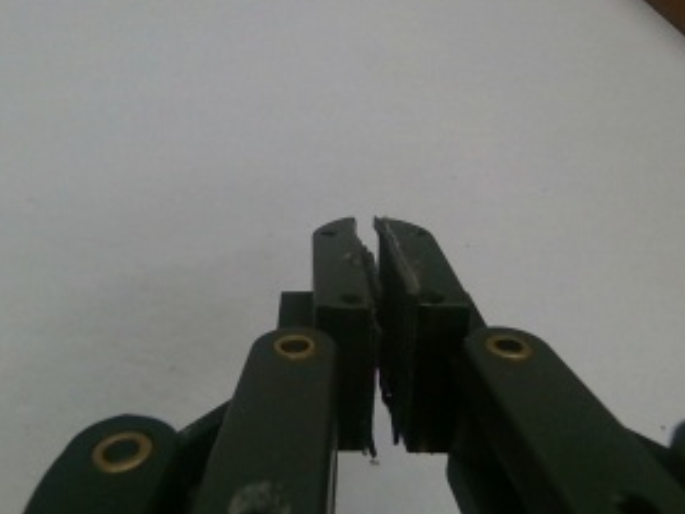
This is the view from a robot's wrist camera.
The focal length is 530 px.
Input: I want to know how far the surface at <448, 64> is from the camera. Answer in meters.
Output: 0.249 meters.
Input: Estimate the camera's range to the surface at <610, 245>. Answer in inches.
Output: 8.1 inches.
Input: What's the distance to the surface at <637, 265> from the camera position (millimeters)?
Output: 202 millimeters.
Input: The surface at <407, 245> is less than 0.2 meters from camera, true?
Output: Yes.
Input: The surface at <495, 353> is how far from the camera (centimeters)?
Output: 7.4 centimeters.
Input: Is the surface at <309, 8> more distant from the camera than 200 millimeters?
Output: Yes.
